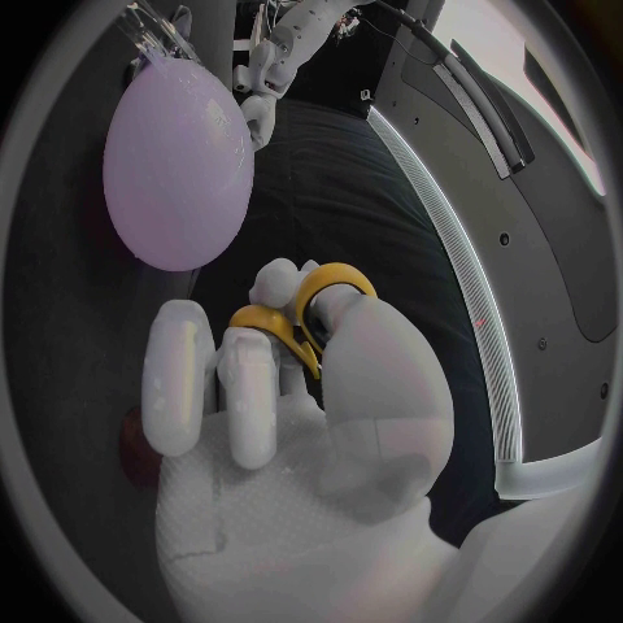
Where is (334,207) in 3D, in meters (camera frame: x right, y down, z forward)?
(0.170, -0.510, 0.997)

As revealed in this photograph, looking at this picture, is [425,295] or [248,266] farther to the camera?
[425,295]

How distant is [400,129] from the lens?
1461mm

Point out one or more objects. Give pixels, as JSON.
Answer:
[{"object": "pale purple balloon", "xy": [175, 156]}, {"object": "scissors", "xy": [306, 313]}]

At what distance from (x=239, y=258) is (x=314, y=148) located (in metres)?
1.113

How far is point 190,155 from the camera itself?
8.9 centimetres

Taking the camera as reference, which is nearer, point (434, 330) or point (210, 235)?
point (210, 235)

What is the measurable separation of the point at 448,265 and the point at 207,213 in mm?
1627

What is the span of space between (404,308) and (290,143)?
1324 millimetres

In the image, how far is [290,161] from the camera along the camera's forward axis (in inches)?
42.52

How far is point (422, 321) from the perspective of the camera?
87.6 cm

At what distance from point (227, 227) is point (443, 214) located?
1.738 meters

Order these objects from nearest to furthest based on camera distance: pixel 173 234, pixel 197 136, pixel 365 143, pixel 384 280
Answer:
pixel 197 136 → pixel 173 234 → pixel 384 280 → pixel 365 143

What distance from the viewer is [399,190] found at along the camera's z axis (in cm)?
133.9

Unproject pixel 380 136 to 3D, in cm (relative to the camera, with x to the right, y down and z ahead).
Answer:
(100.4, -187.9, 179.2)

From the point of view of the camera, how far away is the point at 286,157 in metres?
1.092

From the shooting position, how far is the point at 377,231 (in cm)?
102.2

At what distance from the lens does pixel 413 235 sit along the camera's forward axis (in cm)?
113.4
